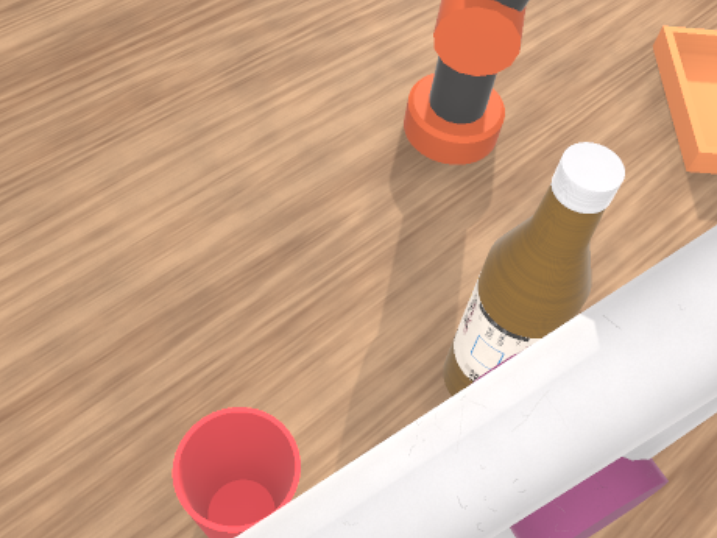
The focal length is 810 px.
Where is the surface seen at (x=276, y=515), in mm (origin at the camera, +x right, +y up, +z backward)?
(-30, -91, -304)

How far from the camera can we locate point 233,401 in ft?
1.789

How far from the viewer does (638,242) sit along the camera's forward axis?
0.648 metres

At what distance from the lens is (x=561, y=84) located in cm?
73.7

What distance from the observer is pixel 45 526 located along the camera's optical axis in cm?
49.2

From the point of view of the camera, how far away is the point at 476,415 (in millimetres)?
283

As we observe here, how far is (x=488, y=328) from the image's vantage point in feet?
1.550

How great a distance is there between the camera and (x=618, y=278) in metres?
0.627

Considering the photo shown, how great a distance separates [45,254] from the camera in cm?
59.2

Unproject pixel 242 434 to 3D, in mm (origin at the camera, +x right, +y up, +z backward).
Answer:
(-67, -95, -468)

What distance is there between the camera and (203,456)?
0.465 meters
